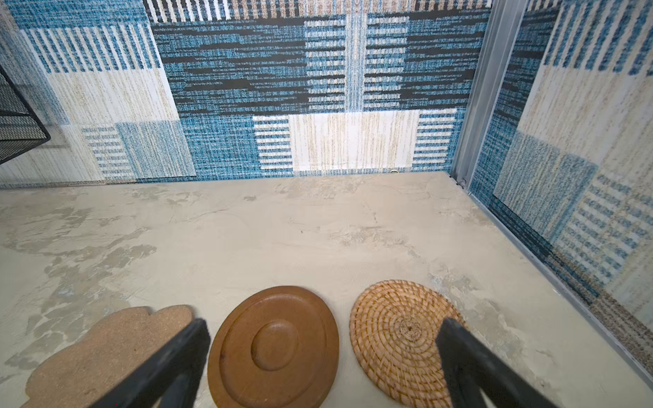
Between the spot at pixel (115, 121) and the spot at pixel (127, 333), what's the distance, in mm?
It comes to 416mm.
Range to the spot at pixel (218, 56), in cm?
The camera is 40.2cm from the spot at pixel (218, 56).
